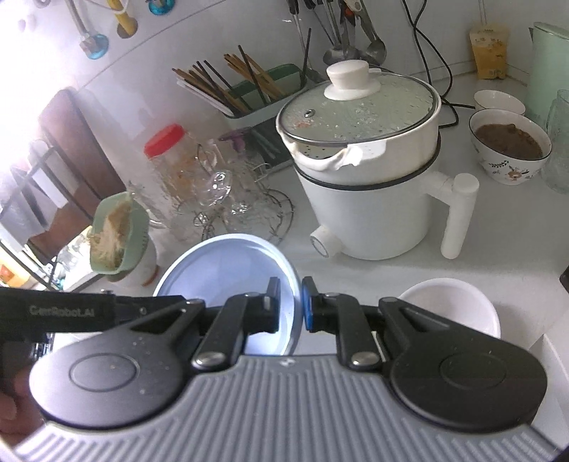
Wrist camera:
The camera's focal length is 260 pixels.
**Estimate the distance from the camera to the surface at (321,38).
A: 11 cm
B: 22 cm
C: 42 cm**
C: 42 cm

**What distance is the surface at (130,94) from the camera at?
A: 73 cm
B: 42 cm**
B: 42 cm

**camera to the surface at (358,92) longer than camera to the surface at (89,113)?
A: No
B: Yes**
A: No

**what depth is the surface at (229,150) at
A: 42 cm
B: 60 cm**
A: 42 cm

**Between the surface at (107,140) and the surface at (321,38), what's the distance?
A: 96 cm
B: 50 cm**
B: 50 cm

